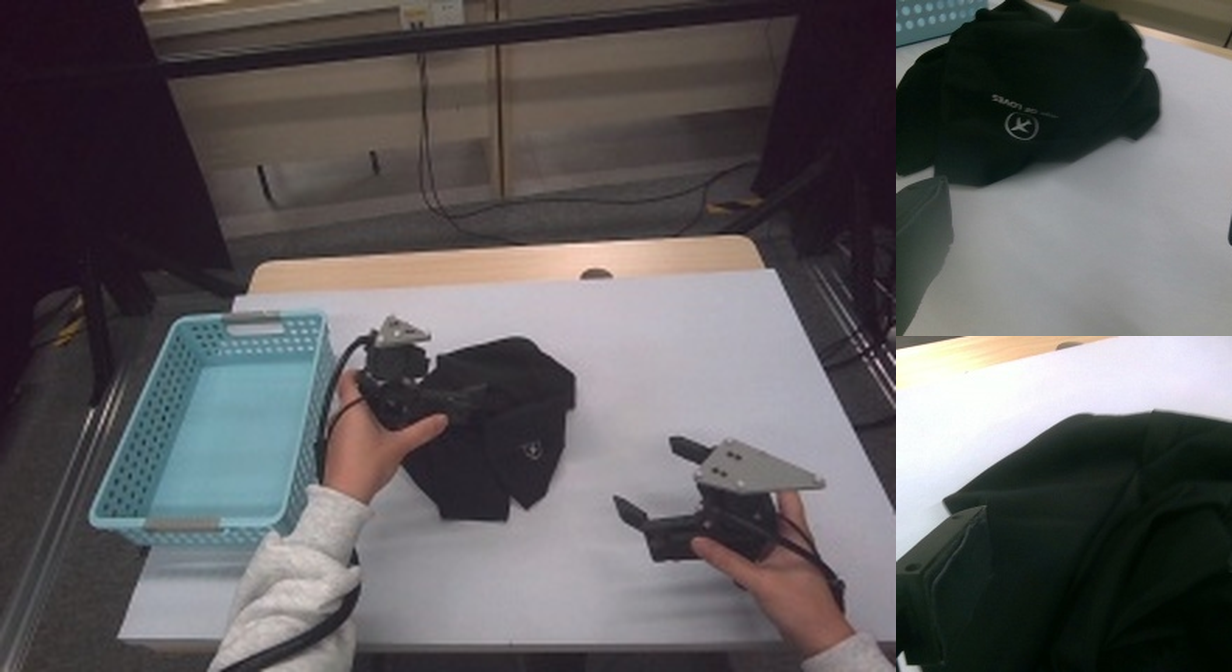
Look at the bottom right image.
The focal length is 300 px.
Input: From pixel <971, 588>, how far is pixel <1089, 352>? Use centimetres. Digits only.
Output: 34.2
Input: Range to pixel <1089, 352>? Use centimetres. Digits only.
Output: 35.4
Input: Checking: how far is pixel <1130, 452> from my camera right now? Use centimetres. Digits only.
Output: 23.1
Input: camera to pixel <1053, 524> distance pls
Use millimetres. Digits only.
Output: 198
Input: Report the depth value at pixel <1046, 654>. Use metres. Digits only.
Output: 0.159
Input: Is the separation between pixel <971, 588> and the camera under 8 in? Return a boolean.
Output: True
